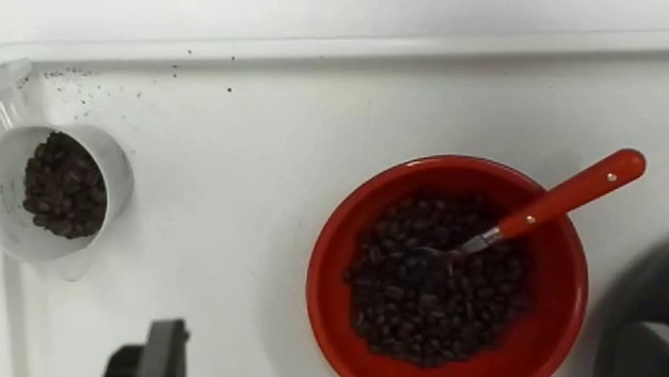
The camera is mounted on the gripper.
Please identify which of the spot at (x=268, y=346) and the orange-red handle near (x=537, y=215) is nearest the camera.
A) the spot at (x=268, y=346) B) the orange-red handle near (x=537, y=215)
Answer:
B
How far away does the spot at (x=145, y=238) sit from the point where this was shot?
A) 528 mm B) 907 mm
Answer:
A
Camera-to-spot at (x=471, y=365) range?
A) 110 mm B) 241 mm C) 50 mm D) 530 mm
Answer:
D
